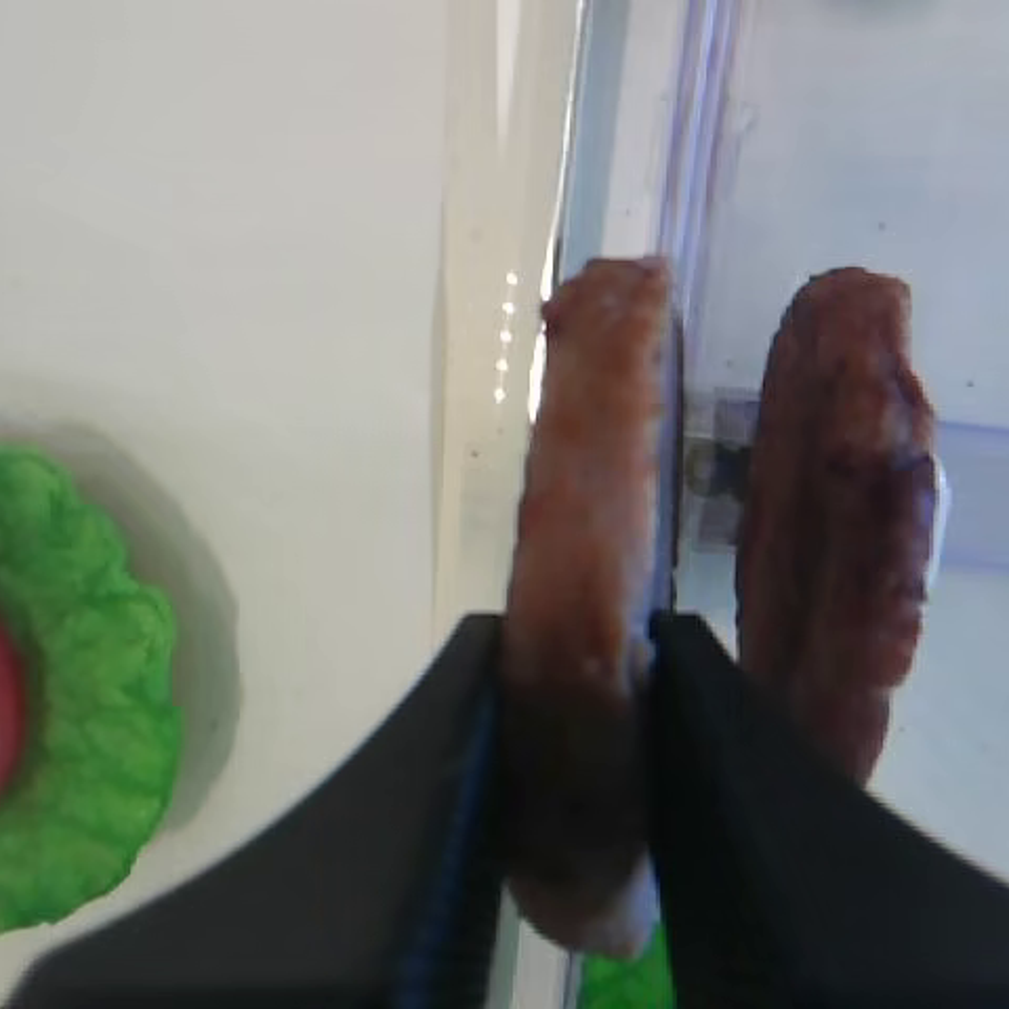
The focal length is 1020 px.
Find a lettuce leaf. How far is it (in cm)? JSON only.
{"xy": [3, 513], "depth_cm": 21.8}
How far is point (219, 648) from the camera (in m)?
0.244
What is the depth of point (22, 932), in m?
0.259
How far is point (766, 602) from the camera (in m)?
0.174
